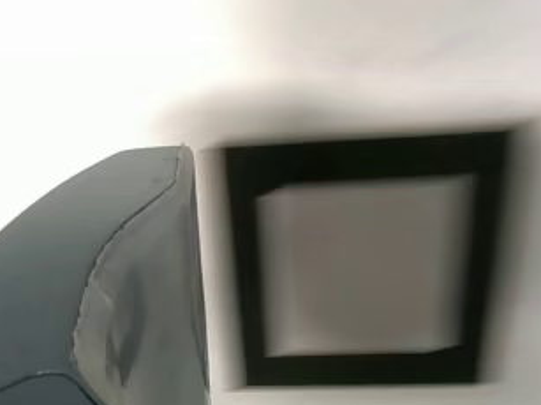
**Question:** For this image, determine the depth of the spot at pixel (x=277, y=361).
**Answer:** 266 mm

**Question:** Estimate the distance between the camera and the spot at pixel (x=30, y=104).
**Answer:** 215 mm

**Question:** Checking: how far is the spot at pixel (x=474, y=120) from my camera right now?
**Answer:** 220 mm

